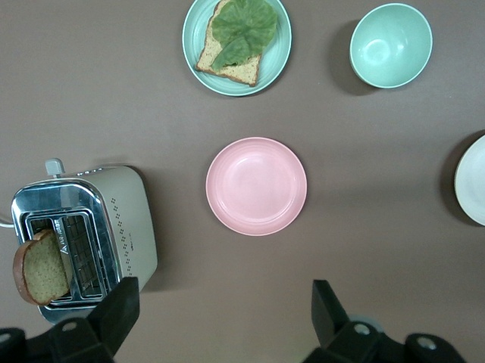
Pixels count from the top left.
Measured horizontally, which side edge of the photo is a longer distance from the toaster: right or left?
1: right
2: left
1

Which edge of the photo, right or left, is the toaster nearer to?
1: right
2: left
2

